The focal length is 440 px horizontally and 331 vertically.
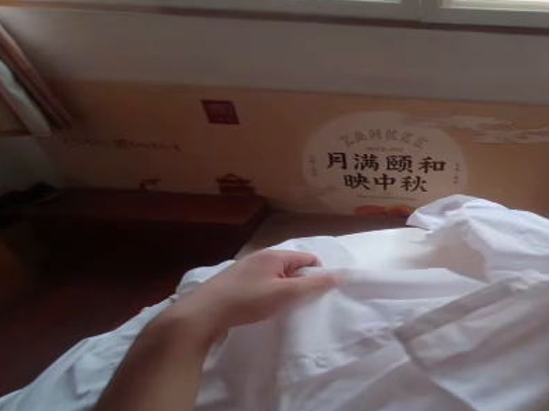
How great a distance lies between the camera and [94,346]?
0.546 metres

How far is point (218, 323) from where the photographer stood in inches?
14.07

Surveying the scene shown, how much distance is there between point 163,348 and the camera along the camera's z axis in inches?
13.46

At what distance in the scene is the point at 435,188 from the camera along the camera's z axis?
1.410 m

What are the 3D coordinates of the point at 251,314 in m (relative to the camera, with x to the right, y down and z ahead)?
(-0.016, 0.114, 0.367)

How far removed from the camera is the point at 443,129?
4.268 feet

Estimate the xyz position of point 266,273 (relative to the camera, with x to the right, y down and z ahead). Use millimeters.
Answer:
(-5, 78, 401)

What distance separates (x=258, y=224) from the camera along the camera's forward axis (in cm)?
172.1

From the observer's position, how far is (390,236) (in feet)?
2.130

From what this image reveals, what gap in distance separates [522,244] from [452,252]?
0.174 meters

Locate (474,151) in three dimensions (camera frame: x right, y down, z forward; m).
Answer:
(0.609, -0.235, 1.304)

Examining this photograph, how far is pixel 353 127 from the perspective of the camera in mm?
1427

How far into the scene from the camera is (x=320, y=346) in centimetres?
36.8

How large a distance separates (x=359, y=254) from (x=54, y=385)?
14.30 inches
